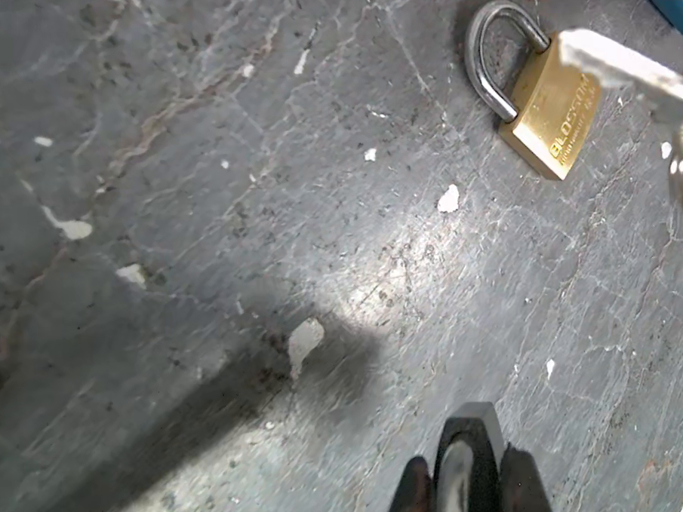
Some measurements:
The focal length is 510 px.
Q1. Is the camera closer to point (307, 447) than to point (218, 47)? Reply YES or NO.
A1. NO

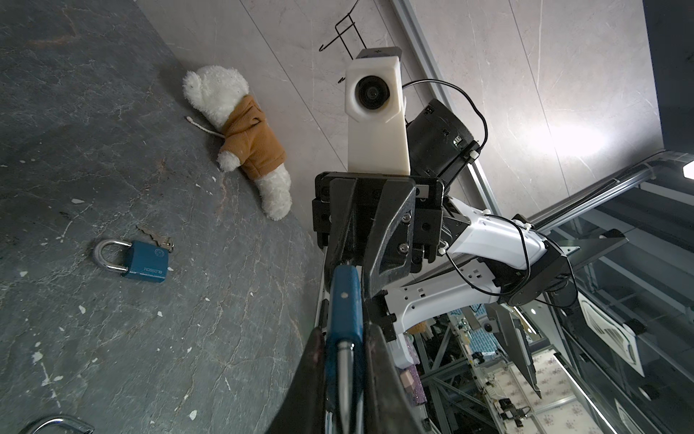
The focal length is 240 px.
Q2. Is the camera closer to point (206, 272) than to point (437, 96)? Reply YES or NO.
A2. YES

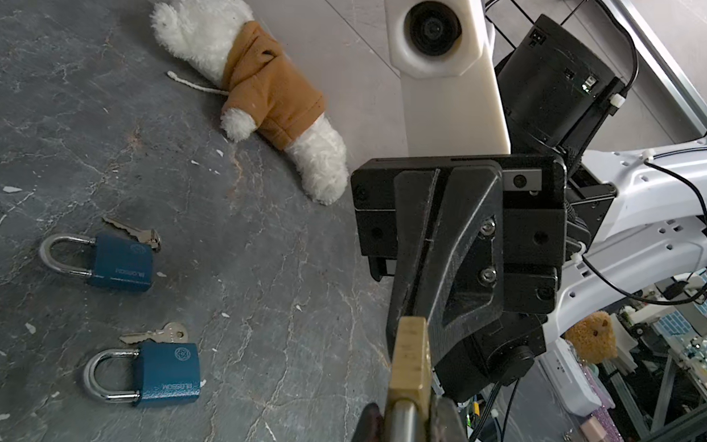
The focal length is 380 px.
Q3. Is the camera closer to point (54, 68) than to point (706, 145)? Reply YES or NO.
A3. NO

